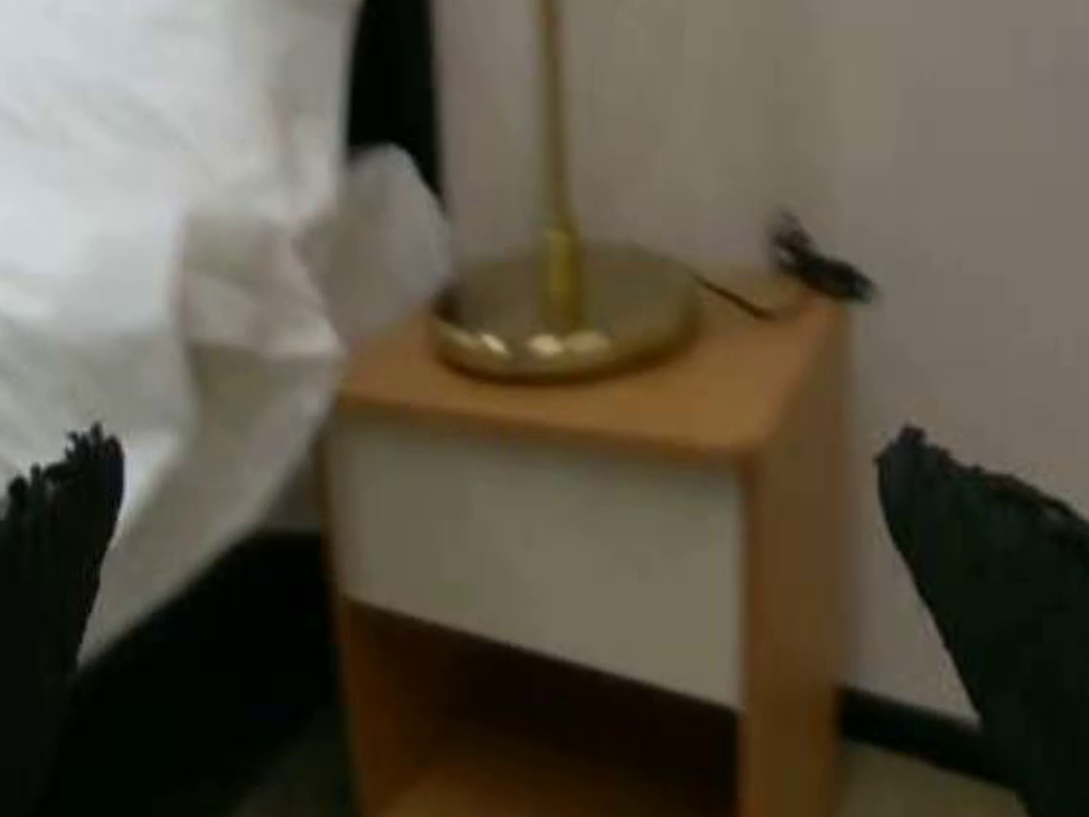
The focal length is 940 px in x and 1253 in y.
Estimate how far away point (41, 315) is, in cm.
62.8
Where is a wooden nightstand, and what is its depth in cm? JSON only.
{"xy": [594, 596], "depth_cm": 71.7}
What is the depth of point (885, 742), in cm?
103.9
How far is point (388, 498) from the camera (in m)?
0.806
